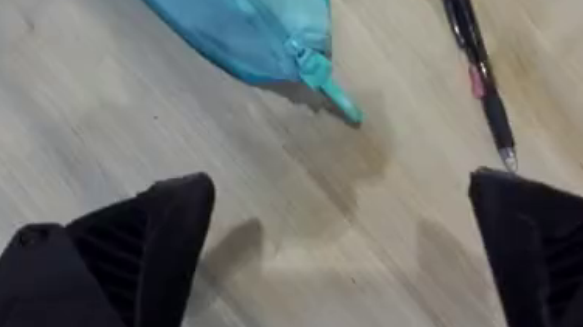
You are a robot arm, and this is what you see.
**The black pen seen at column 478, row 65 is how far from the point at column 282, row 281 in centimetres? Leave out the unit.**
18.9

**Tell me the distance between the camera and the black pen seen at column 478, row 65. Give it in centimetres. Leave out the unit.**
36.7

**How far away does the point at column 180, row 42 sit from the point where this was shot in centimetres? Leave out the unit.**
36.2

